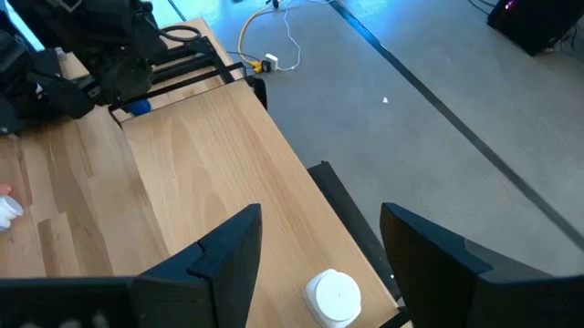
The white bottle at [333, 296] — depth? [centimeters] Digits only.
24.8
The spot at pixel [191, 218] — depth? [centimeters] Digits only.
36.1
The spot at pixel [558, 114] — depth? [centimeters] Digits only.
186.0
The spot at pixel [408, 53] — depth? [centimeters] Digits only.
205.9
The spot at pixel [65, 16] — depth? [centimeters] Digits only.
36.1
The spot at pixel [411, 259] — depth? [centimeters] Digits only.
8.2
